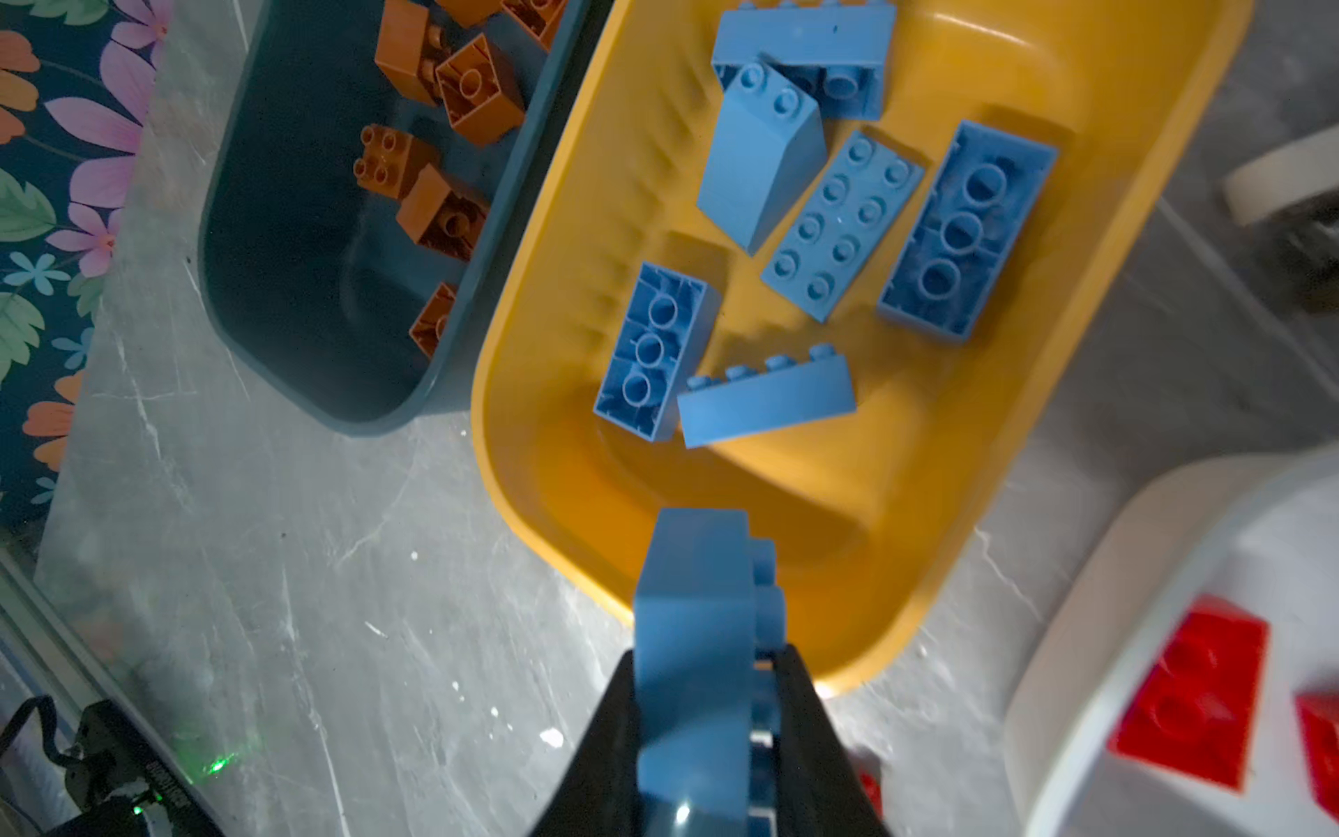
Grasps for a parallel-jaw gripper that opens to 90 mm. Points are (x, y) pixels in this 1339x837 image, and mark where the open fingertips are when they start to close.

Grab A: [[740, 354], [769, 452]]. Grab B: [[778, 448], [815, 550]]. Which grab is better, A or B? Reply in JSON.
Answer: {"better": "A", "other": "finger_hits_object"}

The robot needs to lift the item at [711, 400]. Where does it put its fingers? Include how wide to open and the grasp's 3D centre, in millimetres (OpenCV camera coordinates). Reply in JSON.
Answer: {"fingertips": [[759, 340], [783, 458]], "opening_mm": 46, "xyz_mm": [34, -4, 193]}

